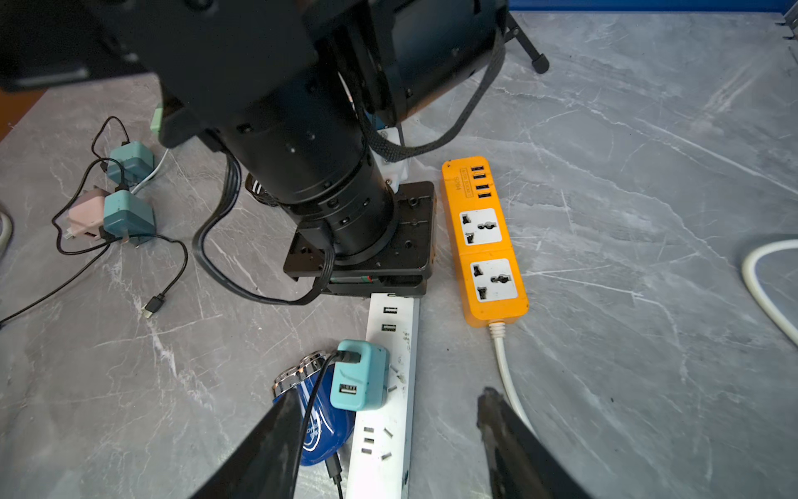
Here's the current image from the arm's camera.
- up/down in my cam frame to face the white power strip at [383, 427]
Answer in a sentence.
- For the fingers to point right at the white power strip at [383, 427], the wrist-cam view says move down.
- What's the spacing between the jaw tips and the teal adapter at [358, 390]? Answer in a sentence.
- Measured at the fingertips, my distance to the teal adapter at [358, 390] is 10.3 cm.
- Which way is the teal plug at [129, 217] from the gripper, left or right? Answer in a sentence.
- In this image, the teal plug at [129, 217] sits on the gripper's left.
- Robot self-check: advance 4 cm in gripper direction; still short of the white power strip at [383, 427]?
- yes
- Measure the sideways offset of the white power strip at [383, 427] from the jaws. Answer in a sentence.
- The TCP must translate sideways to align with the white power strip at [383, 427], by 0.6 cm left.
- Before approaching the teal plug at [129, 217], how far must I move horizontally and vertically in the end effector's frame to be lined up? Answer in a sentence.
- To center the teal plug at [129, 217] on the tool axis, the gripper moves 29.0 cm left and 2.5 cm down.
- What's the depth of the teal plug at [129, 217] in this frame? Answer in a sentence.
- Seen from the camera, the teal plug at [129, 217] lies at a depth of 30.7 cm.
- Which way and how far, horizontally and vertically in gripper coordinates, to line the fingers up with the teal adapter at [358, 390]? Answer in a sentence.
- The alignment correction needed for the teal adapter at [358, 390] in the end effector's frame is 2.2 cm left and 7.8 cm down.
